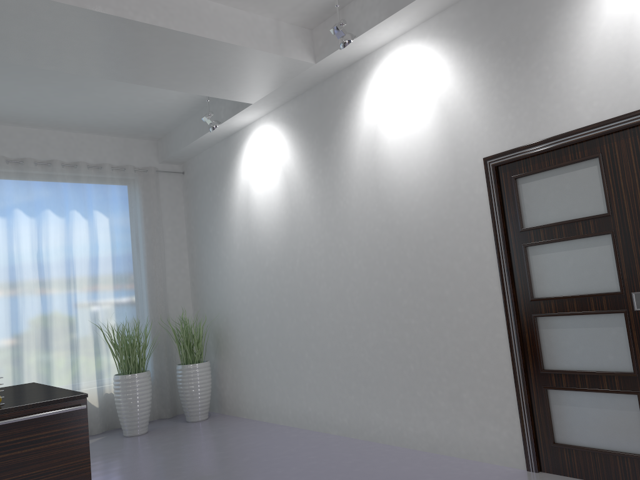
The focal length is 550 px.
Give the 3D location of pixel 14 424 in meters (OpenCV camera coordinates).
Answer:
(-1.52, 0.92, 2.76)

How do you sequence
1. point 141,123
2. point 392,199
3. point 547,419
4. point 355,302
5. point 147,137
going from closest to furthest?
point 547,419, point 392,199, point 355,302, point 141,123, point 147,137

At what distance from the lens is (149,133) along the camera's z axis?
22.7 ft

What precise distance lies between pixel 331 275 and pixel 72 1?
2909 millimetres

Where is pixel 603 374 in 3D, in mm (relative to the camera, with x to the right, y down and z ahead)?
(1633, 772, 3193)

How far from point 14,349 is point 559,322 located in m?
5.27

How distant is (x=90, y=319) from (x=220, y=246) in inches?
65.6

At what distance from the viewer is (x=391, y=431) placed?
14.7 feet

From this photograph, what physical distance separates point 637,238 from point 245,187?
4.07m

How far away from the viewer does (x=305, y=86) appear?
16.9ft

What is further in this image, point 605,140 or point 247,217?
point 247,217

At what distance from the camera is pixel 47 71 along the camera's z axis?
496 cm

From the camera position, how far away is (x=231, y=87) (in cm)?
499

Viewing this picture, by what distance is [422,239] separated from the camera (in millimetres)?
4202

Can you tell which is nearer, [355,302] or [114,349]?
[355,302]

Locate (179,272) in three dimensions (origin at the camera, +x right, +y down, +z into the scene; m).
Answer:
(-1.82, 0.42, 7.17)

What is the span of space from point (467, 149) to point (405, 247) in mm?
905

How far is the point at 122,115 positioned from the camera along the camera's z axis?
20.4 ft

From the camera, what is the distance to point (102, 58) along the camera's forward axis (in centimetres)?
419

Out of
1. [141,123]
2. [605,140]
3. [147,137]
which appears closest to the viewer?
[605,140]

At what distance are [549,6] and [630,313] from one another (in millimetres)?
1894

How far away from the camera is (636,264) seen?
3.05 meters

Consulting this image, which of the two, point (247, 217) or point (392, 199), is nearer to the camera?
point (392, 199)
